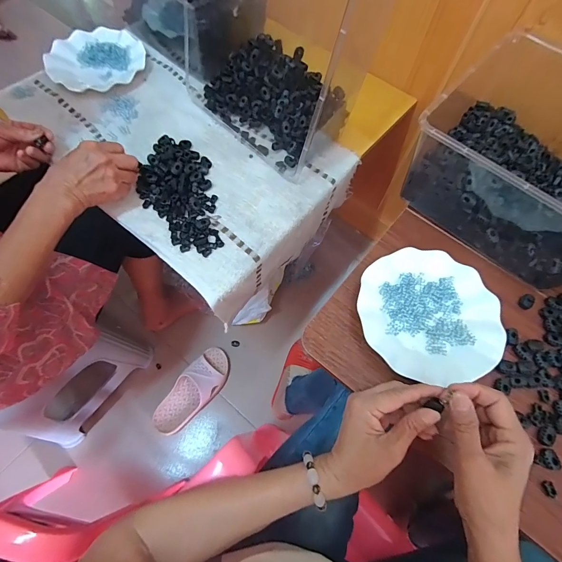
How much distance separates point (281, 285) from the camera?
964 mm

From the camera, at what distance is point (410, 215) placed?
1.718 ft

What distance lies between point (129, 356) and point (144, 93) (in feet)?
1.890

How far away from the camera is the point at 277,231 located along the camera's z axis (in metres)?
0.522

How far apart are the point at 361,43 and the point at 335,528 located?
0.834 m

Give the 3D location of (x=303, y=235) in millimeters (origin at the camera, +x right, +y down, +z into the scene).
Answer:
(42, -85, 605)

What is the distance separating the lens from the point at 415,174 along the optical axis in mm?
476

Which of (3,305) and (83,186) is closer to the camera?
(3,305)

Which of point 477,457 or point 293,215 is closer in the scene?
point 477,457

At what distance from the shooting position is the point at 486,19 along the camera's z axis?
518 millimetres

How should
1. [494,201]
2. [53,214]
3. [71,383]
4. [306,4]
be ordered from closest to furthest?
[53,214]
[494,201]
[306,4]
[71,383]

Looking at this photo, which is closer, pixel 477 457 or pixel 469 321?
pixel 477 457

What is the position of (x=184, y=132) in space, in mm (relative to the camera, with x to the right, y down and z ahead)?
(-172, -264, 586)

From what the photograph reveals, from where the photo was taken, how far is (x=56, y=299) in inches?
20.10

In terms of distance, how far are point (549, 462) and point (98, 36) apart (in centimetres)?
98.7

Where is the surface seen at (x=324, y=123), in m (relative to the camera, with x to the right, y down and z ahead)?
(0.076, -0.278, 0.581)

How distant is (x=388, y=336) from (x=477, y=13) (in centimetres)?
53.2

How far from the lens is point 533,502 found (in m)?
0.361

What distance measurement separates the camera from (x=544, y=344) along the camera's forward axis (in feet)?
1.416

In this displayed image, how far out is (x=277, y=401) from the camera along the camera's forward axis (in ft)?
2.748

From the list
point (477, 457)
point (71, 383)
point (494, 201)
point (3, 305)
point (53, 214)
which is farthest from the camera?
point (71, 383)

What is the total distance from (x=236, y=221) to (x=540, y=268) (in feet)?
1.430

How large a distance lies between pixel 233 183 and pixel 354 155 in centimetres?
22.7
